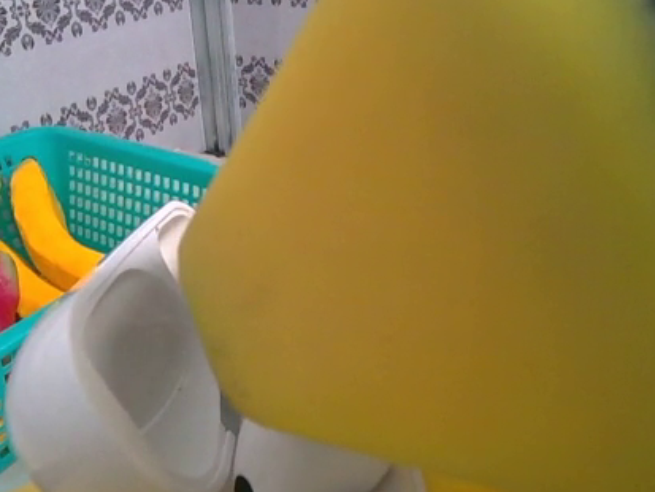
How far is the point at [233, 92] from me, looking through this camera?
Roughly 79.7 centimetres
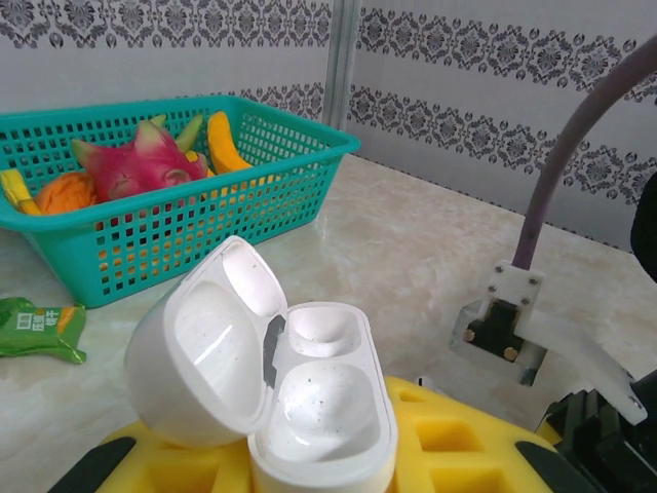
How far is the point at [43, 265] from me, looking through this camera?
Roughly 37.7 centimetres
